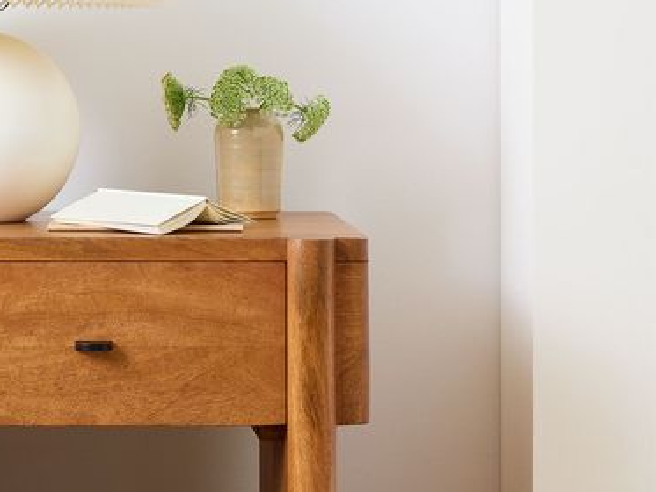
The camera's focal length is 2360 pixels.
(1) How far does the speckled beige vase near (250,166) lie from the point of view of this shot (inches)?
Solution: 99.6 in.
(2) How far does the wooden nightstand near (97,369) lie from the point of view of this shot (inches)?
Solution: 92.3 in.
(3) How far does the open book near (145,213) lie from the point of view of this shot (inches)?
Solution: 94.1 in.
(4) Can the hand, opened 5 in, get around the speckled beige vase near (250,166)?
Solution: Yes.
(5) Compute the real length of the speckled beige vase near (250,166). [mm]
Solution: 114 mm.
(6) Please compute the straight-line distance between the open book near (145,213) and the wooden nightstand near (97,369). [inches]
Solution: 6.7 in.
